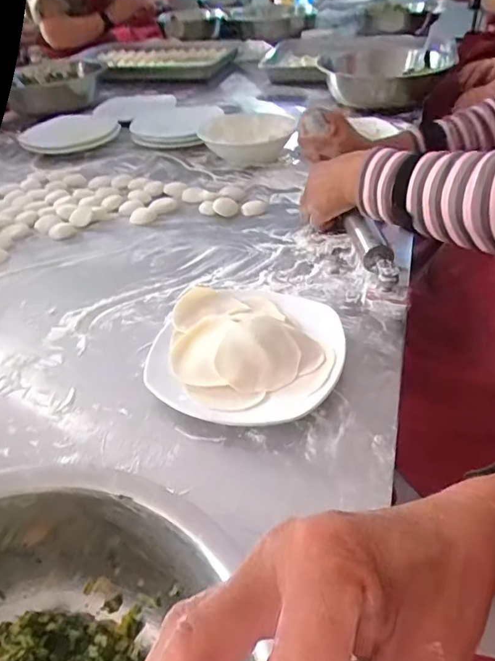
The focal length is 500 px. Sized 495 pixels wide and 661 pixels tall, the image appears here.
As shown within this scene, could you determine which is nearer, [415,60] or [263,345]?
[263,345]

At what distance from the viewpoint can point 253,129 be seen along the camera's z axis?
36.58 inches

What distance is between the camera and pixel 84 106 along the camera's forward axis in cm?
133.2

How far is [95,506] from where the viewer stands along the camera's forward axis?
11.64 inches

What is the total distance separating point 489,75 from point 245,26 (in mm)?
1181

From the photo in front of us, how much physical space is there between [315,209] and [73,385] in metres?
0.365

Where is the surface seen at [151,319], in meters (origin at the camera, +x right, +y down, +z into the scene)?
(-0.107, -0.012, 0.551)

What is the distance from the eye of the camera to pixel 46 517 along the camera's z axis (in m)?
0.301

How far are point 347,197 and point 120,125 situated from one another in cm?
67.6

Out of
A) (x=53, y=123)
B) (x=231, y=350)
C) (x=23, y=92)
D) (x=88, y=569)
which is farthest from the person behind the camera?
(x=23, y=92)

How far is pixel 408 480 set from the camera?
748 mm

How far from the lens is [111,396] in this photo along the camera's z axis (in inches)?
18.12

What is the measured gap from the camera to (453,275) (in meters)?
0.656

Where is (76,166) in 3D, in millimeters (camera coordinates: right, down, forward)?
(-330, -317, 959)

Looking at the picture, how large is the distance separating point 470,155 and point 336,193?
0.611ft

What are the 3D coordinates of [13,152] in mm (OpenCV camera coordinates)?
(-482, -366, 1024)

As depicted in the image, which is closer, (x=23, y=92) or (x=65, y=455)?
(x=65, y=455)

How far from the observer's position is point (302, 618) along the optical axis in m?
0.137

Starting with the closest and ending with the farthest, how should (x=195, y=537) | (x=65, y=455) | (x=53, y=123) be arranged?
(x=195, y=537), (x=65, y=455), (x=53, y=123)

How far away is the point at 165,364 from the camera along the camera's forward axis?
0.468 meters

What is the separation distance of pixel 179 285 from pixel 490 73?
3.028 feet

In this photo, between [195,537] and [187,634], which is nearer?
[187,634]

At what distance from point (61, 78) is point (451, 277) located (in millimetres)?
1220
